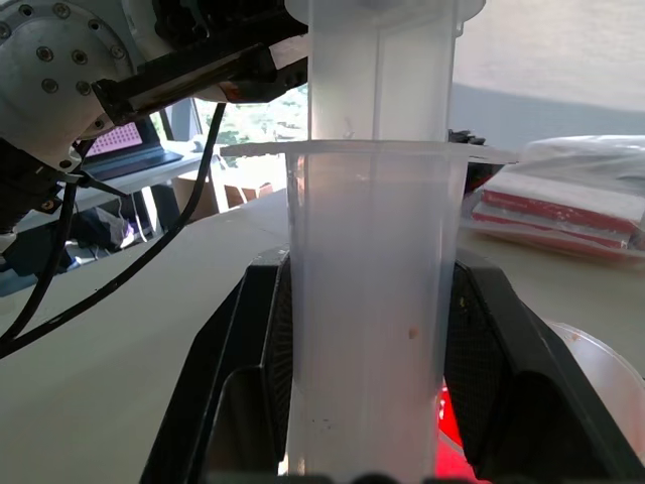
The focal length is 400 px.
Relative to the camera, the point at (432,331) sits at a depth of 8.2 centimetres.
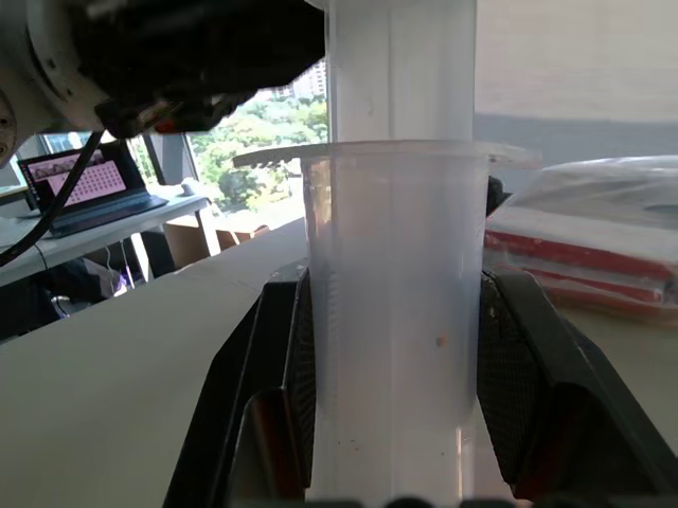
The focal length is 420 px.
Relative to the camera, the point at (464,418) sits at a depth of 8.6 centimetres.
